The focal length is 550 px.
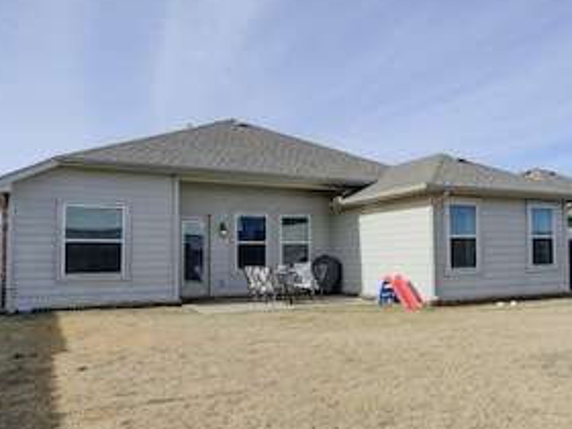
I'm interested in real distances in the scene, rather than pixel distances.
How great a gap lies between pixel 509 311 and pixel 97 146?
9359 mm

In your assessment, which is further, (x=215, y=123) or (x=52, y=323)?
(x=215, y=123)

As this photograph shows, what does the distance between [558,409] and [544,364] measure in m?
1.66

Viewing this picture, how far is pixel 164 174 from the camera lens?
477 inches

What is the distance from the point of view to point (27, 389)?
201 inches

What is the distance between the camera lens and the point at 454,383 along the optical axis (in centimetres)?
481

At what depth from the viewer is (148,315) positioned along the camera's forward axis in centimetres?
1040

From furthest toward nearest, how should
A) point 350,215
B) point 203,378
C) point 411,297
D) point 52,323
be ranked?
point 350,215
point 411,297
point 52,323
point 203,378

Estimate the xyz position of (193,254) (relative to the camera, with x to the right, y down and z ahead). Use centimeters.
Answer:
(-212, 96, 1320)

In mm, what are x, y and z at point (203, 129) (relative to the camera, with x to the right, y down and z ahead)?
(-2172, -2293, 15311)

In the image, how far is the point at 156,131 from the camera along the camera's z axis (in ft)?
50.3

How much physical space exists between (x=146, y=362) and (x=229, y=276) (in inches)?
286

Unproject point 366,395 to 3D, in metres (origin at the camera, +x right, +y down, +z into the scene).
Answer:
(0.70, 1.53, 4.52)

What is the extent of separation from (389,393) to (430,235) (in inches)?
282

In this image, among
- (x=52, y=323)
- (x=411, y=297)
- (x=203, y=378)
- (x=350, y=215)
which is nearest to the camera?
(x=203, y=378)

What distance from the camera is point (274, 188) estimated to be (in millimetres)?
13809

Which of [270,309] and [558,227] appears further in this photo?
[558,227]

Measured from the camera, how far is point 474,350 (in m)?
6.34

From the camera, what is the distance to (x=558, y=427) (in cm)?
351

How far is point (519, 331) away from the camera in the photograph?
758 cm

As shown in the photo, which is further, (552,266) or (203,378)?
(552,266)

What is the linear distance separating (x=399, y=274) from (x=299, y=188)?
350cm

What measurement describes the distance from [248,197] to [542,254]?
7.42 metres
